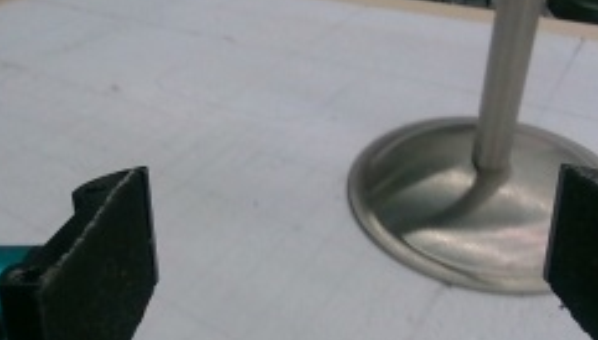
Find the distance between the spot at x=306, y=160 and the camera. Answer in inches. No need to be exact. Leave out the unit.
13

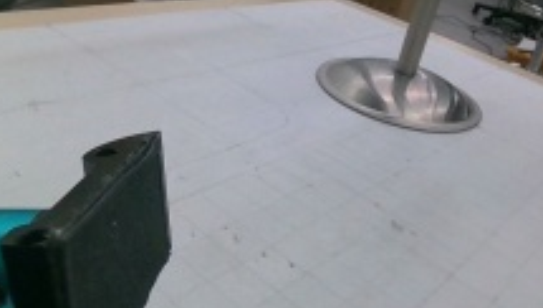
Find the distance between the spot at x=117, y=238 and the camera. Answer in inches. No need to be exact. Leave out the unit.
3

